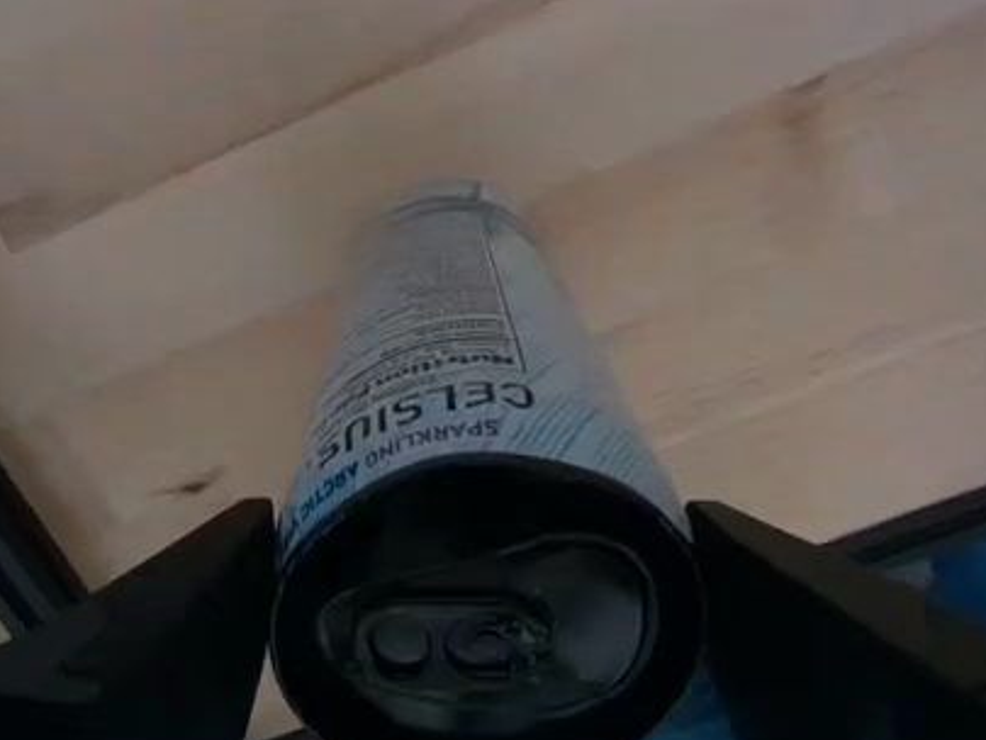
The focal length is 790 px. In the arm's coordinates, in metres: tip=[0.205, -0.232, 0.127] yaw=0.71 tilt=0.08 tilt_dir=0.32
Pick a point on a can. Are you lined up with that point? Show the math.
Can: pixel (468, 495)
Where the gripper would land: (497, 541)
Gap right in the picture ≈ -0.006 m
Gap up in the picture ≈ 0.012 m
Picture right, in the arm's axes = (cos(yaw), sin(yaw)) = (cos(0.71), sin(0.71)) = (0.758, 0.652)
Picture up, in the arm's axes = (-sin(yaw), cos(yaw)) = (-0.652, 0.758)
Move = gap right * picture right + gap up * picture up = -0.006 * (0.758, 0.652) + 0.012 * (-0.652, 0.758) = (-0.012, 0.005) m
Goal = tip + move = (0.205, -0.232) + (-0.012, 0.005) = (0.193, -0.227) m
Distance to move = sqrt((-0.012)^2 + 0.005^2) = 0.013 m
Lined up (within 0.02 m)? 0.013 < 0.02, so yes
